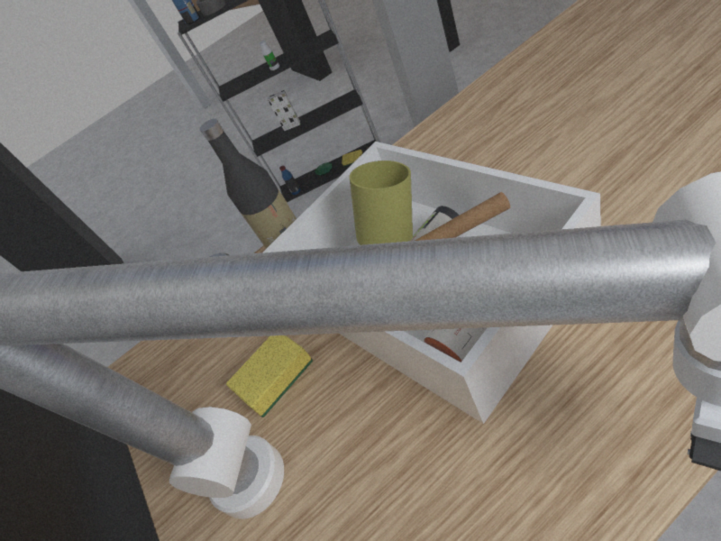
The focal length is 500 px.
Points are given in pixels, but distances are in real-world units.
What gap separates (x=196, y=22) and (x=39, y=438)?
1772 mm

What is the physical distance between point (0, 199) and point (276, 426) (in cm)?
201.0

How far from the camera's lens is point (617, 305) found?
0.911 ft

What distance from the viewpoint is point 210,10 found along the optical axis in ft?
6.450

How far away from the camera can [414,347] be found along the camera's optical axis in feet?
1.899

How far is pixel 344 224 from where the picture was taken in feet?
2.905

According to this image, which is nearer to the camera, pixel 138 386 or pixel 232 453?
pixel 138 386

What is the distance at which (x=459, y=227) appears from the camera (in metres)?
0.674

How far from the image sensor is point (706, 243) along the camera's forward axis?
0.266m

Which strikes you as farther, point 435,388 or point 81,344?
point 81,344

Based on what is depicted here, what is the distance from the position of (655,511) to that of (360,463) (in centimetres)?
32.7

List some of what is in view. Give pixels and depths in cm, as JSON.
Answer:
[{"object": "sponge", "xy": [269, 373], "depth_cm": 74.0}, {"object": "bottle", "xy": [250, 187], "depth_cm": 79.0}, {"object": "mug", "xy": [383, 205], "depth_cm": 68.0}]

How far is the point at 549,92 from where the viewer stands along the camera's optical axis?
1.001 metres

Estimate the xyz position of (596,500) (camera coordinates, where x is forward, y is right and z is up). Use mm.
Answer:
(522, 246, -241)

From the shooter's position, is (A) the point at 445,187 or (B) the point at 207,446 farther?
(A) the point at 445,187

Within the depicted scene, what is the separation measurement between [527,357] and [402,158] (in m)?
0.391

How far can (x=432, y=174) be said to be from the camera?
2.700 ft

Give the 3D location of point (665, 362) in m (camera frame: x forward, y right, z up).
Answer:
(0.587, 0.359, -0.108)
